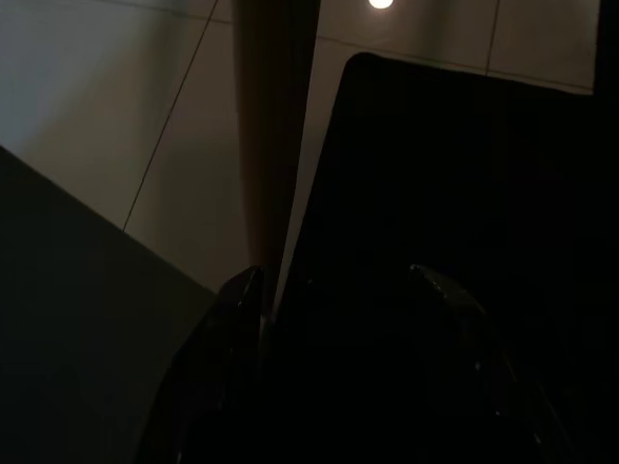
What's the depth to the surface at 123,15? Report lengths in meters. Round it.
Around 0.85 meters.
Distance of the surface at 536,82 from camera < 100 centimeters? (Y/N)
Y.
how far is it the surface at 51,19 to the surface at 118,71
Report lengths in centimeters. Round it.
Around 19 centimeters.
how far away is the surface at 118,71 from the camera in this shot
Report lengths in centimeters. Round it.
Around 82 centimeters.
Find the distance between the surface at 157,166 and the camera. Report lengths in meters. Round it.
Around 0.76 meters.
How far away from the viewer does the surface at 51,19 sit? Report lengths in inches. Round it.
Around 34 inches.
